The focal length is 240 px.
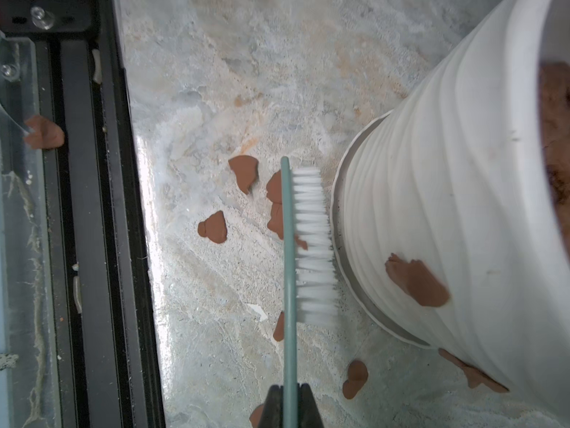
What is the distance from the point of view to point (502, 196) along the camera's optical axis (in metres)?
0.068

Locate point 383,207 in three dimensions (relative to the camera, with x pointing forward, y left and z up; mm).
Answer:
(127, -51, 3)

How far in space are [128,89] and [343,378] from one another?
0.309 metres

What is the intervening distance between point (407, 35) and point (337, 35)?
7.4cm

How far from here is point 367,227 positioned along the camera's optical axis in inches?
5.86

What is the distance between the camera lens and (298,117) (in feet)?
0.743

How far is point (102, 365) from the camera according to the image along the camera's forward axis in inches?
7.73

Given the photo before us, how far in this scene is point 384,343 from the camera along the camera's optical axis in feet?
0.800

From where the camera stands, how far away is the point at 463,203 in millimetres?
78

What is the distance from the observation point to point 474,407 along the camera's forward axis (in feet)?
0.881

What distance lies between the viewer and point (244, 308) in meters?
0.219

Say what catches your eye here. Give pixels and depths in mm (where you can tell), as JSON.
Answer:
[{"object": "brush", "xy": [289, 260]}, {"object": "black rail", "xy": [82, 223], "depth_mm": 194}]

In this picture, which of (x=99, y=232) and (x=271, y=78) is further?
(x=271, y=78)

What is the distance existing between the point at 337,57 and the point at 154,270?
24.4cm

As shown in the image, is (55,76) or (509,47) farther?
(55,76)

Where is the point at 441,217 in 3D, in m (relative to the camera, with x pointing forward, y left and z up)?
(0.087, -0.055, -0.001)

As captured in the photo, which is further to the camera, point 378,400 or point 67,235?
point 378,400

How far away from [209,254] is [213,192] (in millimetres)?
50
